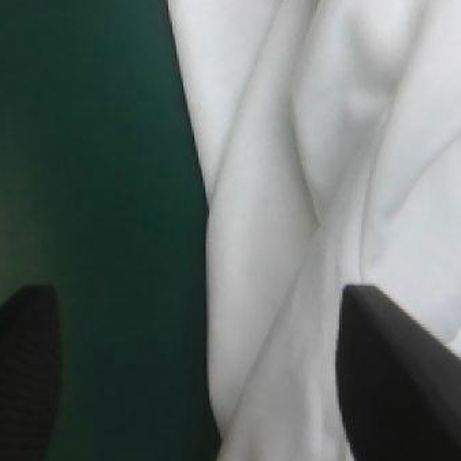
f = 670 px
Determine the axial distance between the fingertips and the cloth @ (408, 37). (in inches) Looks like 4.2 in.
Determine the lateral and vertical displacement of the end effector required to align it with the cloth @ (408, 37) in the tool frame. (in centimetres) It's 6.4 cm right and 3.2 cm up.
